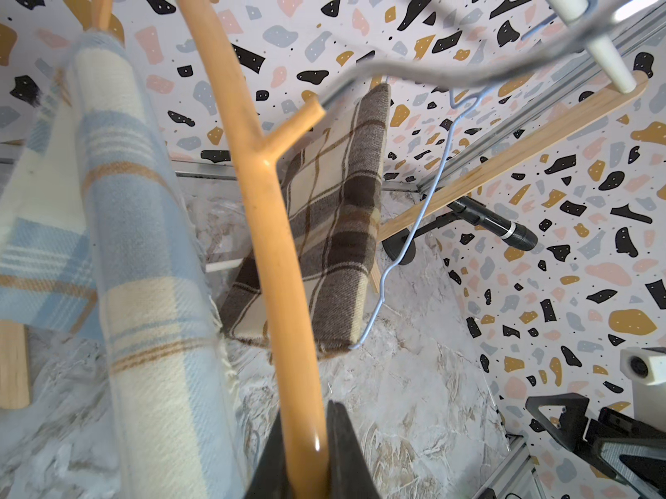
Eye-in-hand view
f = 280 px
Question: Find the depth of pixel (511, 295).
Answer: 775 mm

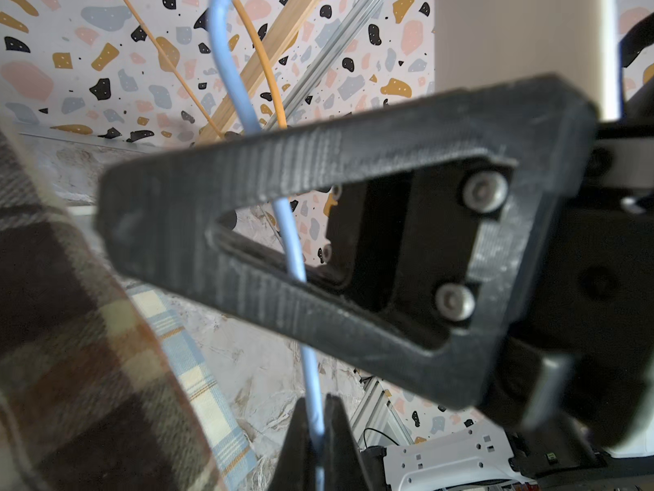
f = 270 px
Question: Find the depth of pixel (485, 473).
Answer: 365 mm

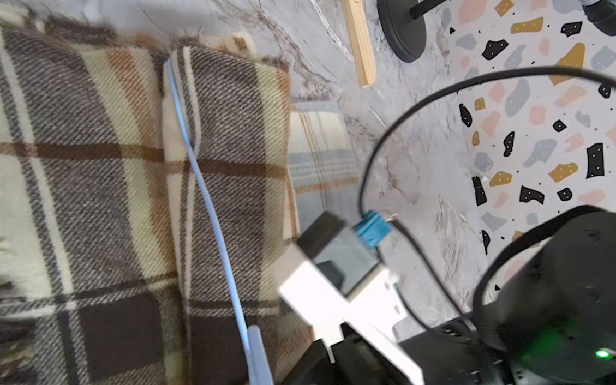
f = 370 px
Question: Find the depth of pixel (239, 172).
Answer: 255 mm

